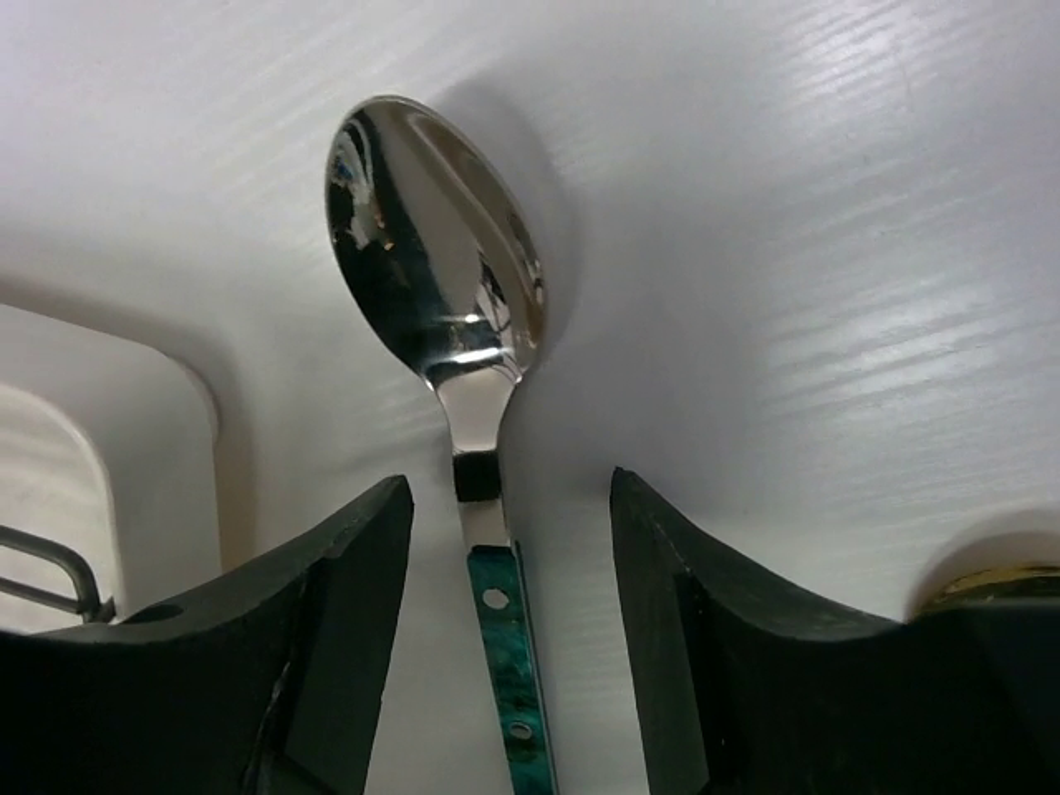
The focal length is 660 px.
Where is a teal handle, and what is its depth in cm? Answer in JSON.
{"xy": [494, 567], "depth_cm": 15.4}
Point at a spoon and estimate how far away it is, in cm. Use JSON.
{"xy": [433, 247], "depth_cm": 11.1}
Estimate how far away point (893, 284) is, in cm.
11.8
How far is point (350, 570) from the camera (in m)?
0.100
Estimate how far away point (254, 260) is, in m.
0.149
